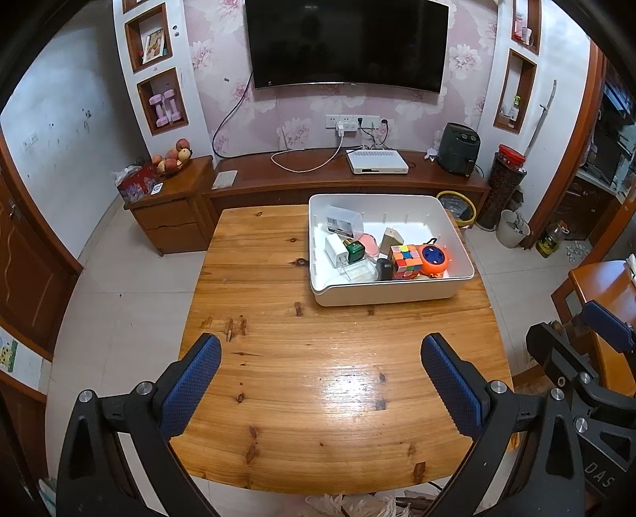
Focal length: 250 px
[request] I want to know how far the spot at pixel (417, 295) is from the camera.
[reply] 431 millimetres
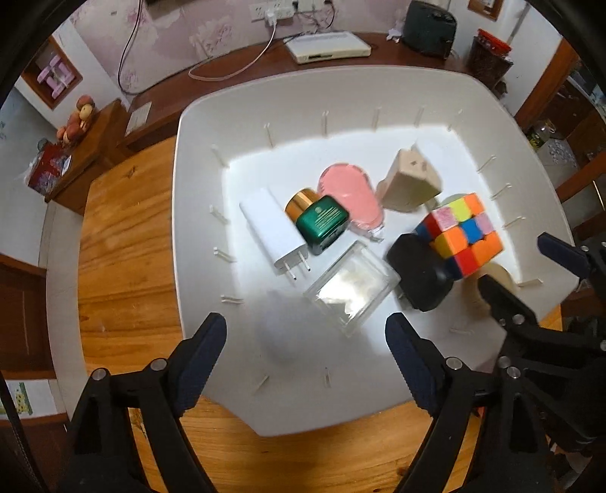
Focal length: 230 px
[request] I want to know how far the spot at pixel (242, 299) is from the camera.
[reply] 190 millimetres
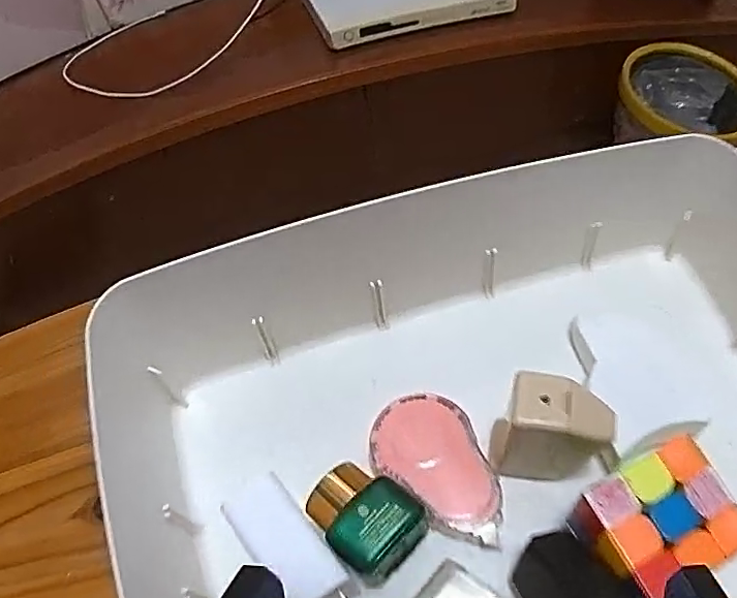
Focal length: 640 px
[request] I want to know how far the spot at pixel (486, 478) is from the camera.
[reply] 262 millimetres
